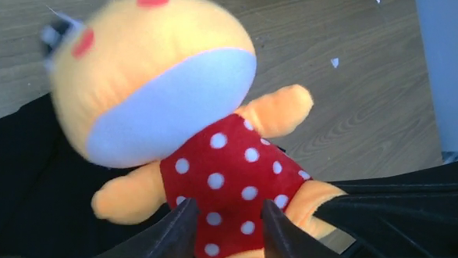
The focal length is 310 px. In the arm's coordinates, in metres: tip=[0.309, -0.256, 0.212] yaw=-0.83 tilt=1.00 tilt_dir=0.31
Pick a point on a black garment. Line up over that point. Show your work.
Black garment: at (44, 223)
Going straight down, the gripper lands at: (214, 201)
Offset right in the picture ≈ -0.076 m
Offset up in the picture ≈ -0.031 m
Picture right, in the arm's axes = (cos(yaw), sin(yaw)) = (cos(-0.83), sin(-0.83)) = (0.675, -0.738)
Picture up, in the arm's axes = (-sin(yaw), cos(yaw)) = (0.738, 0.675)
Move = offset right × picture right + offset up × picture up = -0.076 × (0.675, -0.738) + (-0.031) × (0.738, 0.675) = (-0.074, 0.035) m
Goal = tip + move = (0.309, -0.256) + (-0.074, 0.035) = (0.235, -0.221) m
Distance to move = √((-0.074)² + 0.035²) = 0.082 m
Already lined up (within 0.02 m)? 0.082 ≥ 0.02, so no
